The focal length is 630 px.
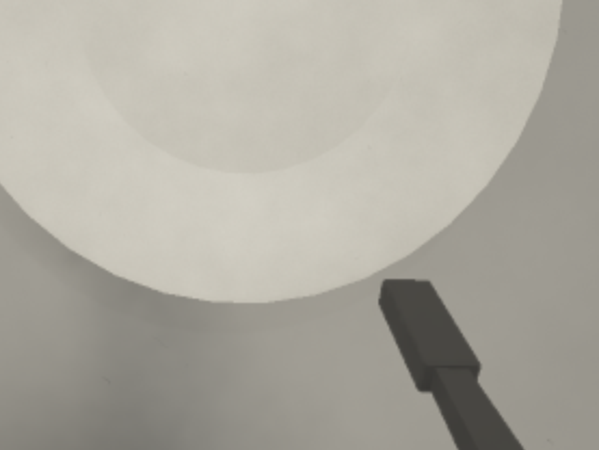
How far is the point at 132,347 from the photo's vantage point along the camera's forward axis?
0.26 metres

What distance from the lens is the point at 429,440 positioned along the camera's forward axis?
0.979 feet

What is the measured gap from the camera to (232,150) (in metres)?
0.25

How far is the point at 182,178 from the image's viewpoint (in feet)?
0.80

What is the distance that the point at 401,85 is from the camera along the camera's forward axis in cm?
25.7
